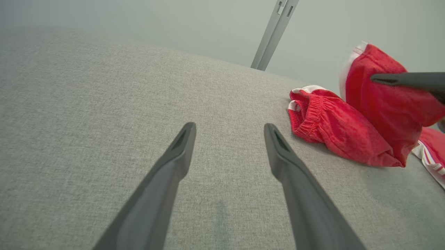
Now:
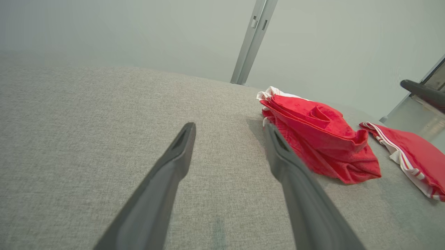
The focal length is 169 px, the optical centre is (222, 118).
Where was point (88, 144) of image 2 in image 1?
[129, 111]
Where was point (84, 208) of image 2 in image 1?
[129, 164]
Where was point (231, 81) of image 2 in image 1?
[252, 65]
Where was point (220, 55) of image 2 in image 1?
[242, 40]
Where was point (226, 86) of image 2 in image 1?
[249, 70]
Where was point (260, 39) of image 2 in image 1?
[284, 25]
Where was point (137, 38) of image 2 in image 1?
[162, 20]
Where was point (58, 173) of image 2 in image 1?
[104, 133]
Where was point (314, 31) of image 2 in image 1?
[342, 19]
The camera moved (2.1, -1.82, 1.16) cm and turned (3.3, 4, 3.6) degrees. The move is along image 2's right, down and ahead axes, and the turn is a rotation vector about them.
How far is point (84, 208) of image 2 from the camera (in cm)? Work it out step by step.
Match in image 1: (129, 164)
Lens distortion: too large to triangulate
Depth by eye ≈ 13.5 cm
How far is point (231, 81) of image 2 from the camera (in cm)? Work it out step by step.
Match in image 1: (252, 65)
Lens distortion: small
Corrected for the turn = (252, 65) rotated by (-3.3, -4, -3.6) degrees = (237, 75)
Parallax in x = 237 - 231 = 6 px, too small to triangulate
Depth by eye ≈ 74.5 cm
